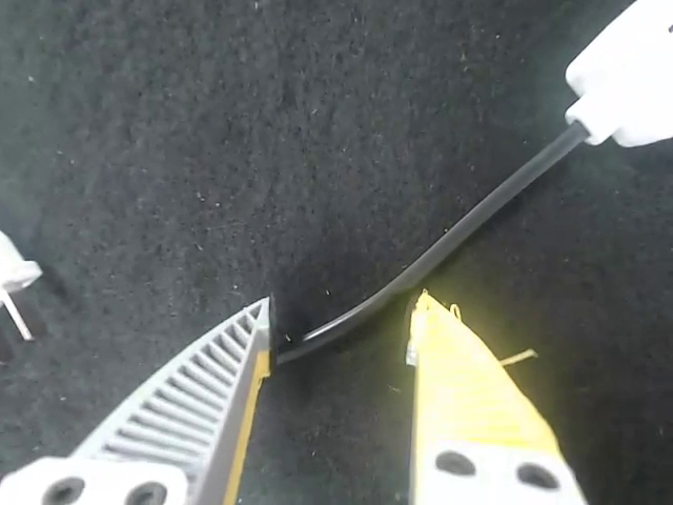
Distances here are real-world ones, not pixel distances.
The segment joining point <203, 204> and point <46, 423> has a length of 0.073 meters.
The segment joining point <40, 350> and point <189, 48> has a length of 0.091 meters.
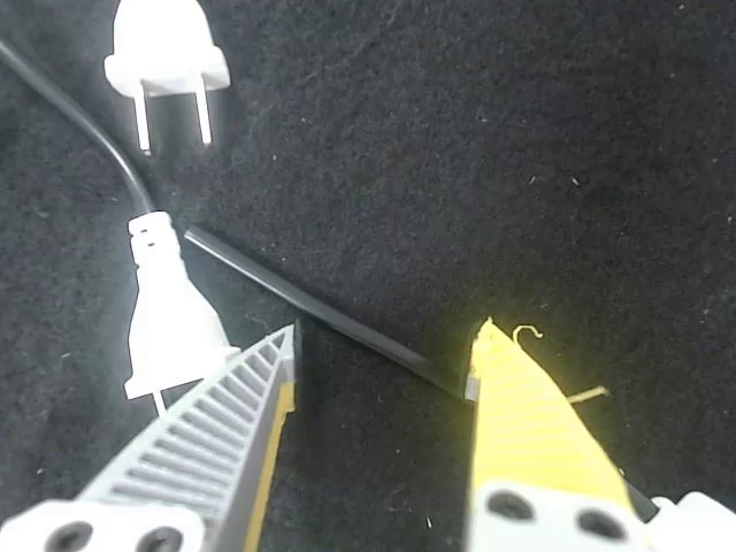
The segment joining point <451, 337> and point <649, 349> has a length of 0.050 meters.
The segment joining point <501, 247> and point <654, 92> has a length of 0.054 meters.
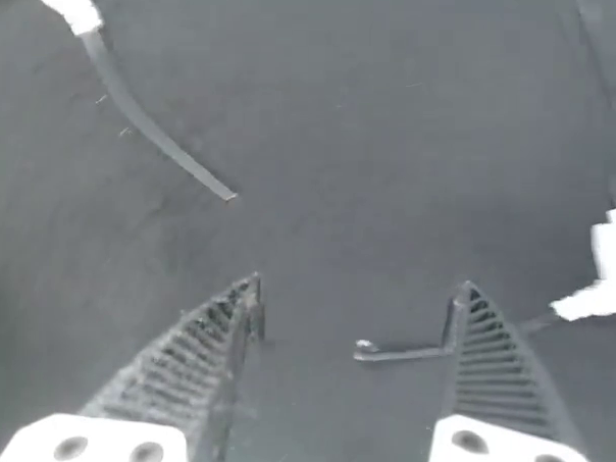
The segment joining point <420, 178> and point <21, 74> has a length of 0.239 meters.
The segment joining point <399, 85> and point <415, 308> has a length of 0.135 meters.
